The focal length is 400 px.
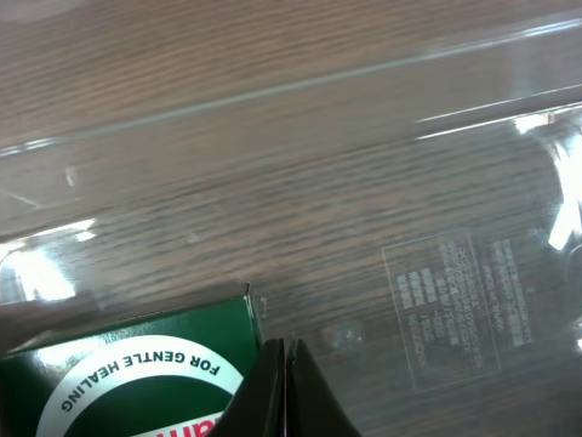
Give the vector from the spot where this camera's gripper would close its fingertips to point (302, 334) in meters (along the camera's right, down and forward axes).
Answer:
(0.005, 0.004, 0.033)

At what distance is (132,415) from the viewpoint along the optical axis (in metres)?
0.098

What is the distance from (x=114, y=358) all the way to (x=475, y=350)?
0.111 metres

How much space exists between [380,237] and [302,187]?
3.0 centimetres

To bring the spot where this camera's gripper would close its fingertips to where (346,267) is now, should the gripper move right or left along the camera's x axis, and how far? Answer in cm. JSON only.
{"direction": "right", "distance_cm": 1.9}

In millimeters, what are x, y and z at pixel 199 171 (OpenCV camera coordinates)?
(-30, -15, 128)

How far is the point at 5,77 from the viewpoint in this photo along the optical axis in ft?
0.414

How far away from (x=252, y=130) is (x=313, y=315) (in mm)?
63

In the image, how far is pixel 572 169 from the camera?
0.132 m

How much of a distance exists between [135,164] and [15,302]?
5.9 centimetres

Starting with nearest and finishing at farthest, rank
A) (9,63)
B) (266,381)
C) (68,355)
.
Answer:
(266,381) < (68,355) < (9,63)

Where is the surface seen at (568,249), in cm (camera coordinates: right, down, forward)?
(9.4, 1.0, 13.2)

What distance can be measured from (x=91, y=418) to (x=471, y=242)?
12.3 centimetres

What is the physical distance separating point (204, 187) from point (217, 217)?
0.42 inches

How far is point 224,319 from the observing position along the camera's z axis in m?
0.100

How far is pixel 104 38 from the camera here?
0.127 metres

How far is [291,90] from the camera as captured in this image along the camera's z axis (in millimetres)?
129

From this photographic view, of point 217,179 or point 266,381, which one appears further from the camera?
point 217,179

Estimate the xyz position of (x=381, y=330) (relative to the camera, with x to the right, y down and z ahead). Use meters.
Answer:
(0.030, 0.037, 0.129)

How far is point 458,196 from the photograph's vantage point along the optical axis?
13.1 cm

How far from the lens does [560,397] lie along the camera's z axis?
131 millimetres

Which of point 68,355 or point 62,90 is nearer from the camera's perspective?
point 68,355

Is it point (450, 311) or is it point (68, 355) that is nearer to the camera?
point (68, 355)

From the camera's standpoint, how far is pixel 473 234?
131mm

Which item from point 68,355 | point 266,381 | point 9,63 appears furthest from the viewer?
point 9,63

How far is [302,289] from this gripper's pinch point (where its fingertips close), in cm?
3.5

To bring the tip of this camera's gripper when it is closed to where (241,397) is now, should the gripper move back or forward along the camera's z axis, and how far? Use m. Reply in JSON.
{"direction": "back", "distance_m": 0.030}
